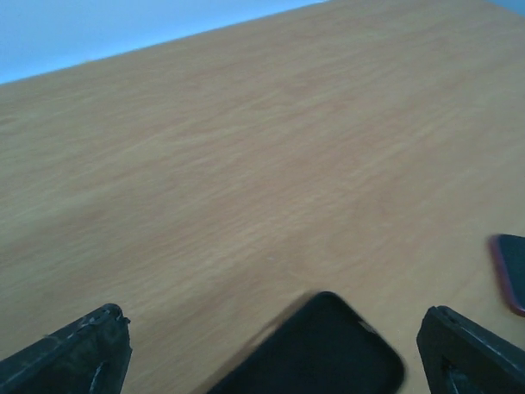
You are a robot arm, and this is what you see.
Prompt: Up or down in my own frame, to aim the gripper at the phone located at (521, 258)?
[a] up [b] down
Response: b

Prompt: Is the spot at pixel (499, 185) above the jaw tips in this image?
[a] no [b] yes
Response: b

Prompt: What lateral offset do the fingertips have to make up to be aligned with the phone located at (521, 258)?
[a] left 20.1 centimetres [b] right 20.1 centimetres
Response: b

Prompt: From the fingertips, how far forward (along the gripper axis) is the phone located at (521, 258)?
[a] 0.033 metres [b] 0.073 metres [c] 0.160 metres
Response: c

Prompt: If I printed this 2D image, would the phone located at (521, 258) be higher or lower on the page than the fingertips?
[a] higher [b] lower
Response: a

